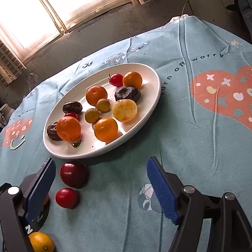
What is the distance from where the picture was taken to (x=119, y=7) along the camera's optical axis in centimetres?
80.2

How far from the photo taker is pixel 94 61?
541mm

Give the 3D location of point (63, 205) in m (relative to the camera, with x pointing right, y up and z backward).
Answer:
(-0.080, -0.110, -0.177)

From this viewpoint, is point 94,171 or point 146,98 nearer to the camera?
point 94,171

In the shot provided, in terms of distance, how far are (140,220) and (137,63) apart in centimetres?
29.7

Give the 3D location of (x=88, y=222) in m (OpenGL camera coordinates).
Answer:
(-0.042, -0.124, -0.162)

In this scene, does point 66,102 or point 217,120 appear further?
point 66,102

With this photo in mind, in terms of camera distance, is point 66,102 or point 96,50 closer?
point 66,102

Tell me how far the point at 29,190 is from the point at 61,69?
49.67 inches

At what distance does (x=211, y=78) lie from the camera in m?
0.222

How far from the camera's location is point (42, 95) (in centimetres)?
52.7

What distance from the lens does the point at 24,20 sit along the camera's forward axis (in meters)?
0.828

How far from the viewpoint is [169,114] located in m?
0.223

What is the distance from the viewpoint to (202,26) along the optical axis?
0.356 meters

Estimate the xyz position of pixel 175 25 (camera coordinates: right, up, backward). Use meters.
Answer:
(0.186, 0.340, -0.431)

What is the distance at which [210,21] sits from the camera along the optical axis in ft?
2.629

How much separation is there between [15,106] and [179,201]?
1.816 meters

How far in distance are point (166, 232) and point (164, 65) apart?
29.6 centimetres

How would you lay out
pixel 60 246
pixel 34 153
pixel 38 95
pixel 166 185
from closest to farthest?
pixel 166 185 < pixel 60 246 < pixel 34 153 < pixel 38 95

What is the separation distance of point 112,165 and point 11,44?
57.44 inches

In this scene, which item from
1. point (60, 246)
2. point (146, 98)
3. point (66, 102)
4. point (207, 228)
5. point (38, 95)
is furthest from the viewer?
point (38, 95)

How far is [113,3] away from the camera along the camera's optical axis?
774 millimetres

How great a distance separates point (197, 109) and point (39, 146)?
0.338 metres
